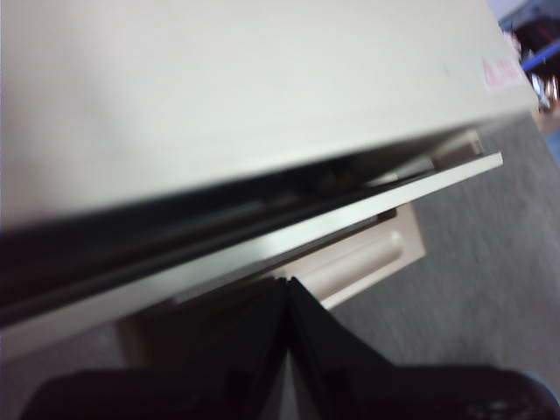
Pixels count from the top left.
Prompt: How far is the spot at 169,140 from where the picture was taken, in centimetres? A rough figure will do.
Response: 11 centimetres

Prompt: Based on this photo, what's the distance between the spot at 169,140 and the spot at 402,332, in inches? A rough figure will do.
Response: 14 inches

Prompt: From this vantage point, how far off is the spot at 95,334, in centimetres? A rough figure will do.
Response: 27 centimetres

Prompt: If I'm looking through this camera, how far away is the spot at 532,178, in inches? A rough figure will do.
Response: 25 inches

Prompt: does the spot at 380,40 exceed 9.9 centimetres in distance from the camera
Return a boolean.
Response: true

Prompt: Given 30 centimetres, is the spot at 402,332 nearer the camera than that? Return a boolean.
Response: false

